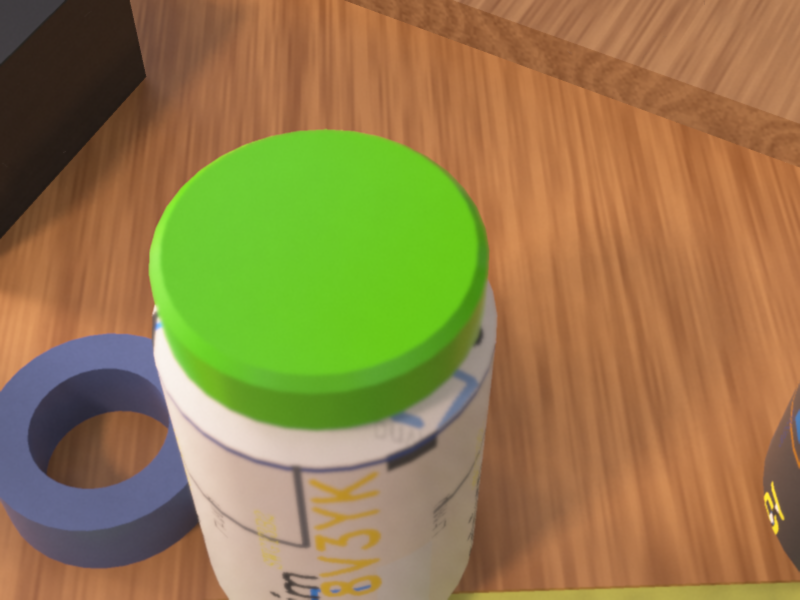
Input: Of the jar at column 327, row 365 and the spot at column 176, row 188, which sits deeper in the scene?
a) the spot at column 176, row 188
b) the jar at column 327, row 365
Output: a) the spot at column 176, row 188
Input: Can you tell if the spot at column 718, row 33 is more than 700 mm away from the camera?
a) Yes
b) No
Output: b) No
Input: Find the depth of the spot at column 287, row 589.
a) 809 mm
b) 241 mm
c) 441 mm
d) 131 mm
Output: b) 241 mm
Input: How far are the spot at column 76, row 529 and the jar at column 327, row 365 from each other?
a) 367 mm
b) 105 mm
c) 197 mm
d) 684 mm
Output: b) 105 mm
